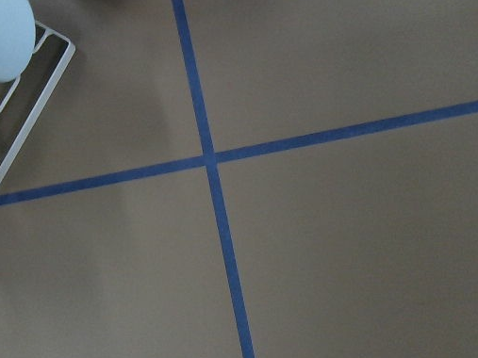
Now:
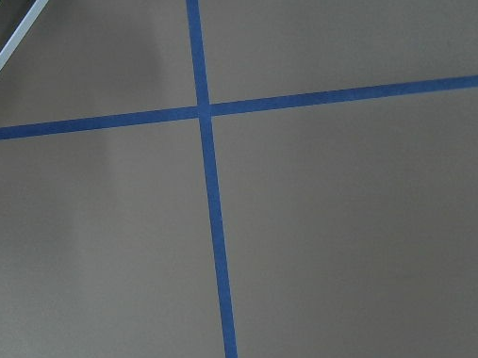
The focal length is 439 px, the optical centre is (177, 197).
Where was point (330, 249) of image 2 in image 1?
[342, 281]
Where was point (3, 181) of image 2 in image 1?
[34, 237]
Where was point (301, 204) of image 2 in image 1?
[309, 240]
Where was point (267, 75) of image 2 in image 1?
[266, 121]
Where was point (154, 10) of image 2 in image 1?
[156, 71]
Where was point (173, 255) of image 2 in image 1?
[191, 296]
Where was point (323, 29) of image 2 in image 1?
[317, 72]
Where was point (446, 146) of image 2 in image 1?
[451, 173]
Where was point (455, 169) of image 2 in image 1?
[463, 195]
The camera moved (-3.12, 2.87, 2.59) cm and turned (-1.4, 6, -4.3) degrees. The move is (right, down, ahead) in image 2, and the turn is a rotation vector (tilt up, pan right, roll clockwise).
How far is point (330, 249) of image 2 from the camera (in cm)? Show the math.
Match in image 1: (342, 281)
Lens distortion: small
Without the rotation = (342, 281) rotated by (1.4, -6, 4.3) degrees = (285, 277)
Shift in x = 285 − 330 = -45 px
Pixels from centre = 285 − 177 = 108 px
Depth = (focal length × move right − pixels from centre × move ahead) / shift = (439 × (-3.12) − 108 × 2.59) / (-45) = (-1369.68 − 279.72) / (-45) = -1649.4 / (-45) = 36.7 cm
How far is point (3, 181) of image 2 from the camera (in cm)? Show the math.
Match in image 1: (34, 237)
Lens distortion: small
Without the rotation = (34, 237) rotated by (1.4, -6, 4.3) degrees = (-21, 215)
Shift in y = 215 − 181 = 34 px
Pixels from centre = 215 − 197 = 18 px
Depth = (focal length × move down − pixels from centre × move ahead) / shift = (439 × 2.87 − 18 × 2.59) / 34 = (1259.93 − 46.62) / 34 = 1213.31 / 34 = 35.7 cm
